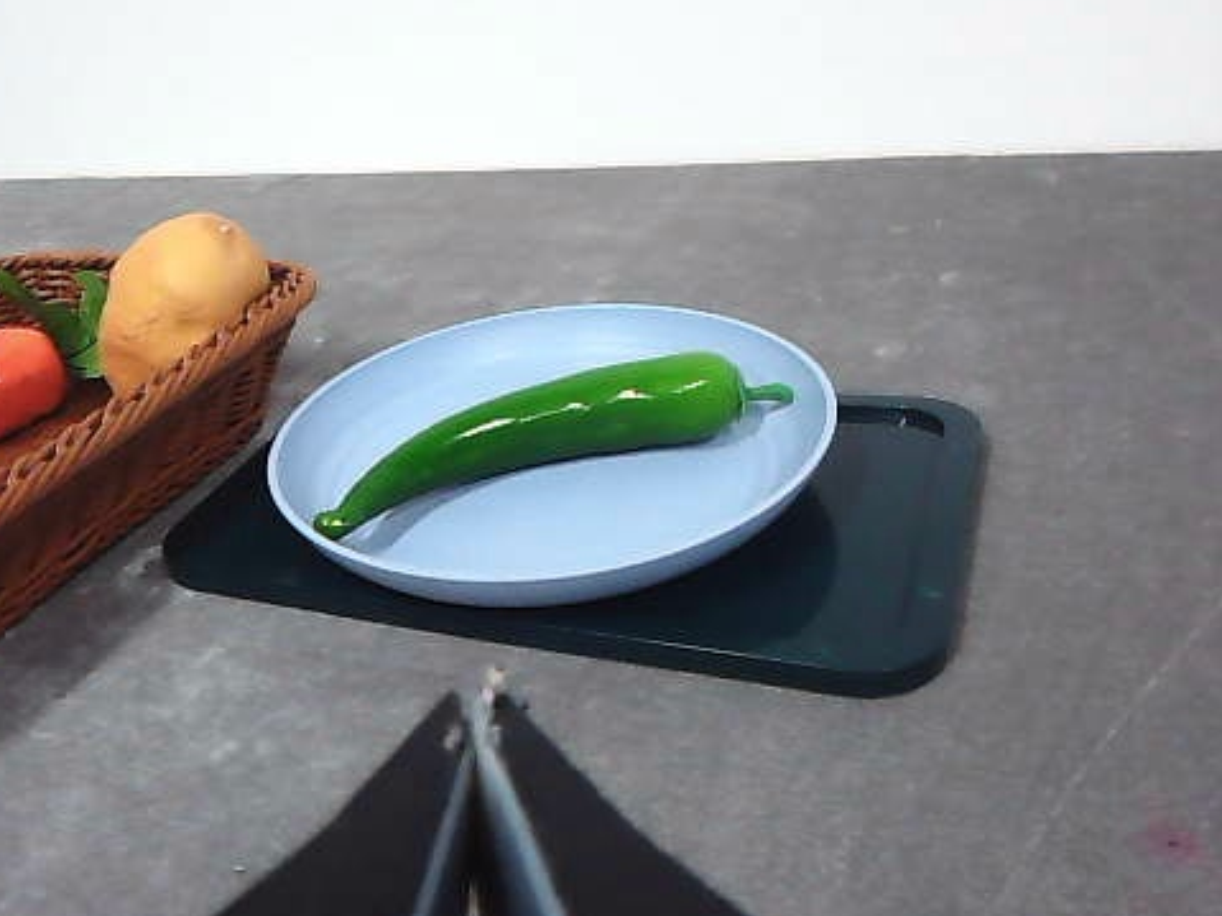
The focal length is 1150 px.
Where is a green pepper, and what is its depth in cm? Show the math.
Pixel: (684, 396)
Edge pixels: (356, 482), (740, 379)
Size in pixels = √((740 − 356)² + (482 − 379)²) = 398 px
Physical size ≈ 14.0 cm
Distance = focal length × physical size ÷ size in pixels = 1150 × 14.0 ÷ 398 = 40.5 cm
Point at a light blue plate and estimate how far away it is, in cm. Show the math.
Pixel: (588, 529)
Edge pixels: (268, 484), (832, 428)
Size in pixels = √((832 − 268)² + (484 − 428)²) = 567 px
Physical size ≈ 18.7 cm
Distance = focal length × physical size ÷ size in pixels = 1150 × 18.7 ÷ 567 = 37.9 cm
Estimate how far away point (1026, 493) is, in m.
0.375
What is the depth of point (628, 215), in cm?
66.5
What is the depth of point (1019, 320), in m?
0.478
